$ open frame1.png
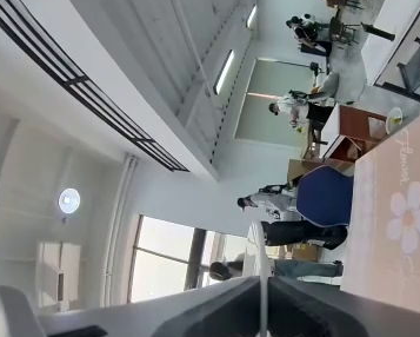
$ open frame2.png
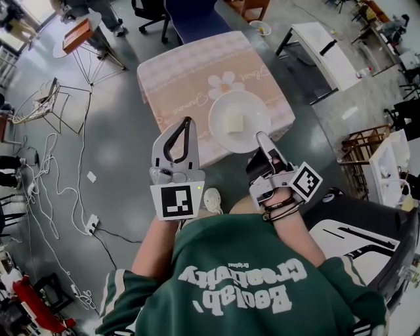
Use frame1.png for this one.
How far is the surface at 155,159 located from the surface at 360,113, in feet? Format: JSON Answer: {"answer_ft": 13}
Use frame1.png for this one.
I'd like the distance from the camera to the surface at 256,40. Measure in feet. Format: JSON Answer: {"answer_ft": 16}
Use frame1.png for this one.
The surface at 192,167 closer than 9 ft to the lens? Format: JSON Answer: {"answer": false}
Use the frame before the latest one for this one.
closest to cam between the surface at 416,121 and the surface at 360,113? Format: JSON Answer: {"answer": "surface at 416,121"}
